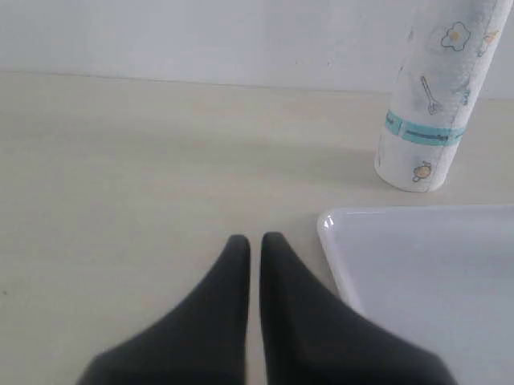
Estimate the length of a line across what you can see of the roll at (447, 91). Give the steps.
True span ≈ 8.1 cm
Edge pixels: (398, 72), (475, 102)
Span in the image = √((475 - 398)² + (102 - 72)²) = 83 px
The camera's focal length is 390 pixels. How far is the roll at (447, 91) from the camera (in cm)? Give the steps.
Depth = focal length × true span / span in the image = 390 × 8.1 / 83 = 38.1 cm
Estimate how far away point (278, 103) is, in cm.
61.2
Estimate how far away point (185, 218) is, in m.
0.377
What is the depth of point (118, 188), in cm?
40.9
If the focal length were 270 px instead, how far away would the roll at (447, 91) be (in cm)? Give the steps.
Depth = focal length × true span / span in the image = 270 × 8.1 / 83 = 26.3 cm
